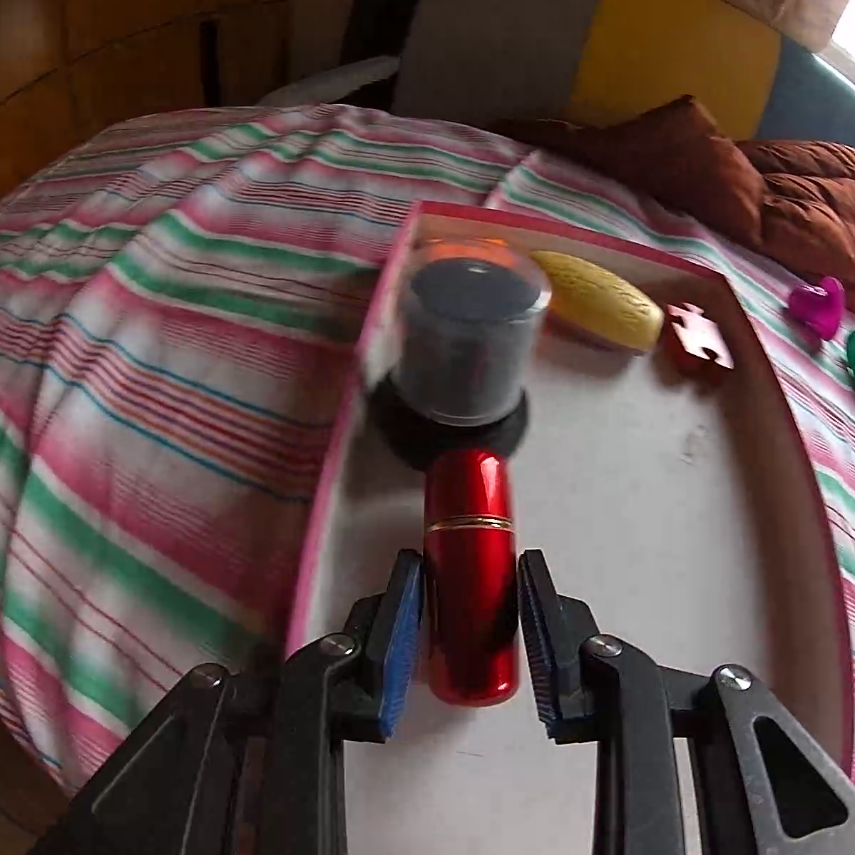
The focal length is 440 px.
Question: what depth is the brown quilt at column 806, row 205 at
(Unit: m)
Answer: approximately 0.313 m

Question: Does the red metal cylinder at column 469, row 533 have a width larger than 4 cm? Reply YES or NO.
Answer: NO

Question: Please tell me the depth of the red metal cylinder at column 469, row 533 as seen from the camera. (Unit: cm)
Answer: approximately 10.8 cm

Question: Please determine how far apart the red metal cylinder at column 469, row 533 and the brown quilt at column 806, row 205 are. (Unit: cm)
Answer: approximately 50.0 cm

